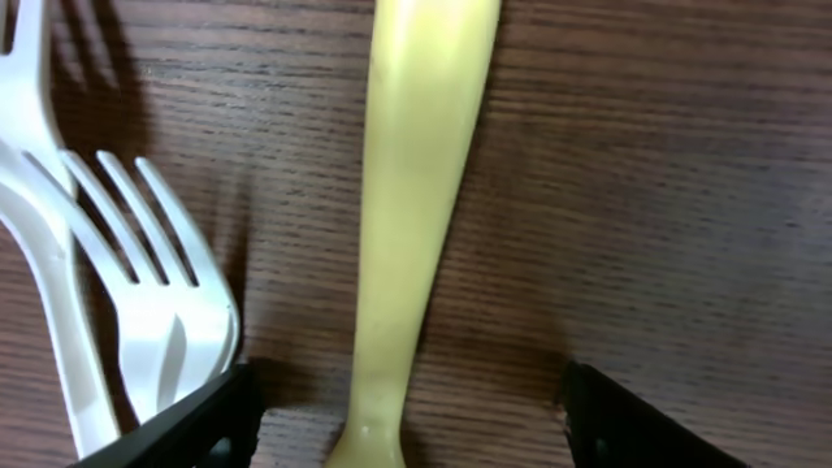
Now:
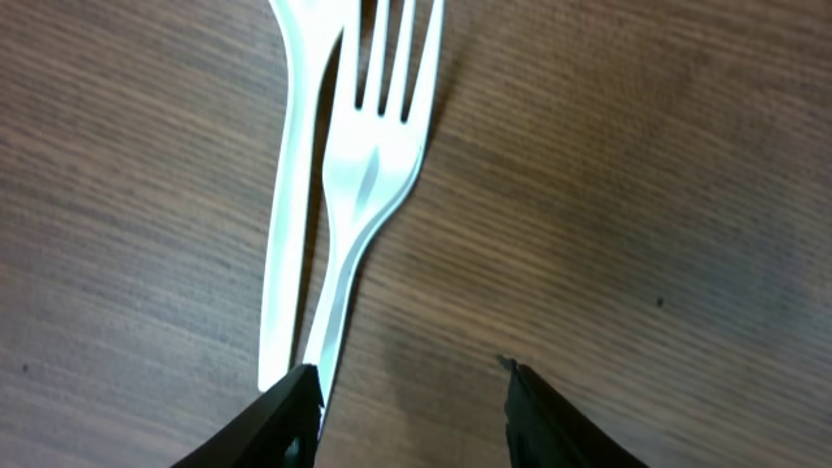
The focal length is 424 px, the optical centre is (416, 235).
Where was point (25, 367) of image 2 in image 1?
out of view
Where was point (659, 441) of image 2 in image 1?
out of view
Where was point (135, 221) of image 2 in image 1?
out of view
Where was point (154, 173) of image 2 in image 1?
out of view
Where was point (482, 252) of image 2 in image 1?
[346, 402]
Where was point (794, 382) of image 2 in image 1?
[747, 456]
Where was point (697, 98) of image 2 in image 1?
[539, 174]
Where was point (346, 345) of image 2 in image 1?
out of view
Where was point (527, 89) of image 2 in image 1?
[339, 207]
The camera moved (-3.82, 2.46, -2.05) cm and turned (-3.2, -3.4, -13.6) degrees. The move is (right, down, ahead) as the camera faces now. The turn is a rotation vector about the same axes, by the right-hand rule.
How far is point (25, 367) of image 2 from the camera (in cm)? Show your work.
Match in image 1: out of view, so can't triangulate
Depth ≈ 15.3 cm
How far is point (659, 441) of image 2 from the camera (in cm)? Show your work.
Match in image 1: out of view, so can't triangulate
Depth ≈ 13.3 cm
